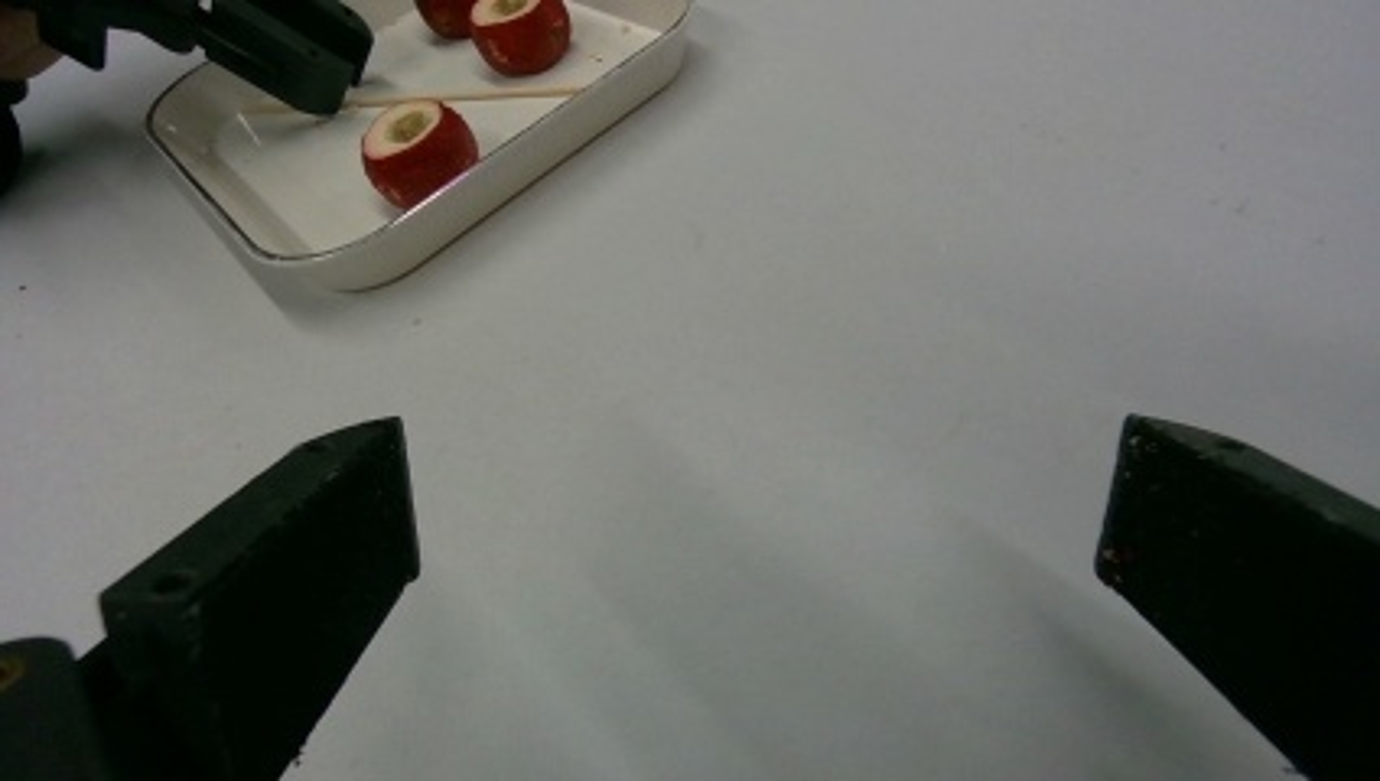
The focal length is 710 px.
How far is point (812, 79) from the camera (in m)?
0.207
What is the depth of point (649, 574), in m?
0.127
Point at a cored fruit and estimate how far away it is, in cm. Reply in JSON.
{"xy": [418, 148], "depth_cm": 18.5}
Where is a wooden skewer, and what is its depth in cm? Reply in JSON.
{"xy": [528, 89], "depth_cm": 22.7}
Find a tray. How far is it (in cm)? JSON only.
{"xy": [265, 167], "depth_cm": 23.3}
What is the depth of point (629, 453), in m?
0.143
